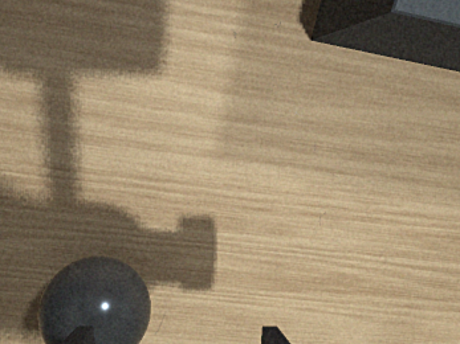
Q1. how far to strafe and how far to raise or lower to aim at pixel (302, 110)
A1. right 0.073 metres, up 0.084 metres

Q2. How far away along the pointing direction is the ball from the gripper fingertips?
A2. 0.039 metres

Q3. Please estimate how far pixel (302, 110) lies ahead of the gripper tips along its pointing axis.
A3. 0.104 metres

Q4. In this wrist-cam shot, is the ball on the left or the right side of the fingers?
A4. left

